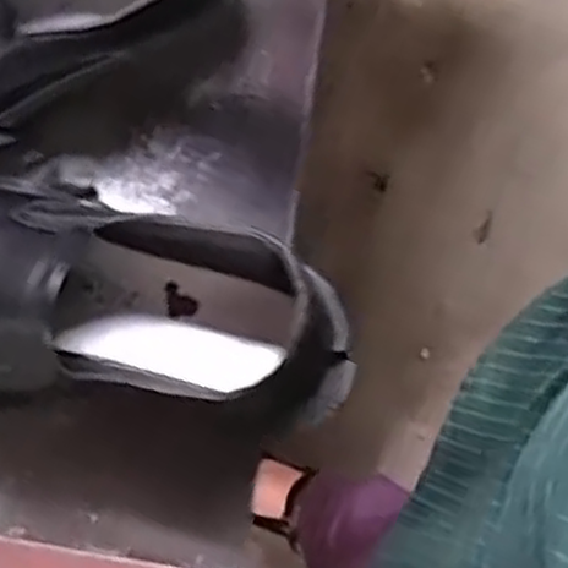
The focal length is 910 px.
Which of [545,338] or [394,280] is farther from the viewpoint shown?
[394,280]

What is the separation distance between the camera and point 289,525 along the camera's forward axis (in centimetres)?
120.6

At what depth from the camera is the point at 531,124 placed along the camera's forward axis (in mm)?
1352

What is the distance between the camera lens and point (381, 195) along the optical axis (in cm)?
132.8

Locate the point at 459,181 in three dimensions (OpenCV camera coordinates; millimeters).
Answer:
(262, -155, 1387)

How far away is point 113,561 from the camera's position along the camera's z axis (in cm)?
47.9

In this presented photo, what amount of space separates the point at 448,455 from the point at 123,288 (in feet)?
1.037

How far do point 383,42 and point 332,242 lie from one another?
11.52 inches

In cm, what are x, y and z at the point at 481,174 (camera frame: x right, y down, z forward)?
(29.6, -16.7, 139.5)

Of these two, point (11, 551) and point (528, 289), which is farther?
point (528, 289)

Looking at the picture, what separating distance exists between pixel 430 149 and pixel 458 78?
0.372 ft

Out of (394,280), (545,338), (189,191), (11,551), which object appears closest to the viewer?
(11,551)

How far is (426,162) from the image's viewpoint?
1363 mm

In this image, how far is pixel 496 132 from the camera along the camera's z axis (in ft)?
4.461

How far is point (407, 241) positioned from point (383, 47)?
28.1 cm

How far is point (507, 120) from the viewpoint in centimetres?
134.9

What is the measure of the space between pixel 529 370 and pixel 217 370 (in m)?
0.275

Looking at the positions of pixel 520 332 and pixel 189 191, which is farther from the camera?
pixel 520 332

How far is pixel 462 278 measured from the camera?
4.443 feet

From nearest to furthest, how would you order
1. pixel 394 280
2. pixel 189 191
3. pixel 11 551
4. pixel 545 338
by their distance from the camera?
pixel 11 551 → pixel 189 191 → pixel 545 338 → pixel 394 280

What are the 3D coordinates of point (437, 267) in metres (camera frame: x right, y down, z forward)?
(0.220, -0.026, 1.347)

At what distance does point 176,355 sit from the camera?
1.610 feet

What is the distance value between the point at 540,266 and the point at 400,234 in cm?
22.3
